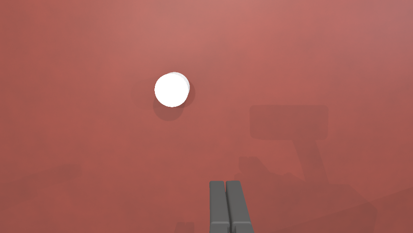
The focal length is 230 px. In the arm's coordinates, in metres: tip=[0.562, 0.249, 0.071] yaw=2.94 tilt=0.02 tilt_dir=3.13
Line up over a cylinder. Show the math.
Cylinder: pixel (172, 89)
Going straight down, the gripper lands at: (213, 124)
Error right in the image ≈ -0.042 m
Error up in the image ≈ 0.045 m
Image right, in the arm's axes = (cos(yaw), sin(yaw)) = (cos(2.94), sin(2.94)) = (-0.980, 0.200)
Image up, in the arm's axes = (-sin(yaw), cos(yaw)) = (-0.200, -0.980)
Move = error right · image right + error up · image up = -0.042 · (-0.980, 0.200) + 0.045 · (-0.200, -0.980) = (0.032, -0.053) m
Target = tip + move = (0.562, 0.249) + (0.032, -0.053) = (0.594, 0.196) m
Length of the move = √(0.032² + (-0.053)²) = 0.062 m
Already lined up (within 0.02 m)? 0.062 ≥ 0.02, so no
